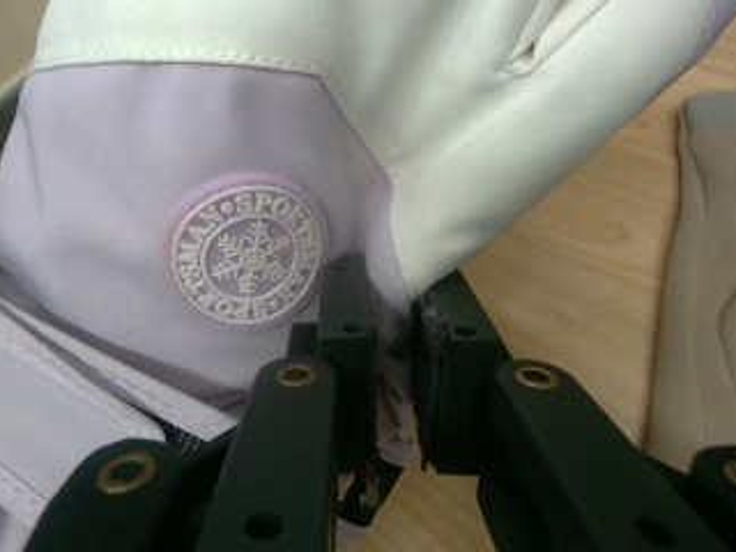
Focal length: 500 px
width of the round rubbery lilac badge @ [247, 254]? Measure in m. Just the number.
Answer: 0.027
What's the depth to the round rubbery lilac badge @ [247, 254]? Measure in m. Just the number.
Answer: 0.088
